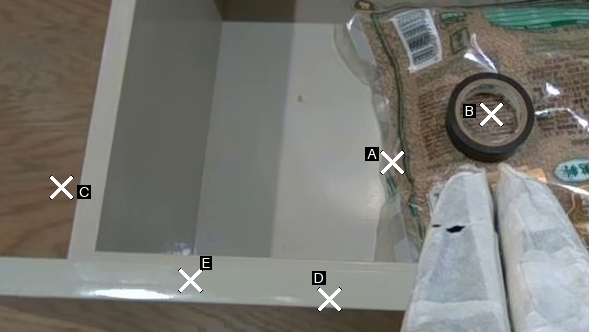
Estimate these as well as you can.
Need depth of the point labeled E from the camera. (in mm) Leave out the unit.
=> 327
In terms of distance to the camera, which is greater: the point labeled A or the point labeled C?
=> point labeled C
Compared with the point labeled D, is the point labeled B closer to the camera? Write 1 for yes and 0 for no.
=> 0
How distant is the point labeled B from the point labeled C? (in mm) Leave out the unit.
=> 720
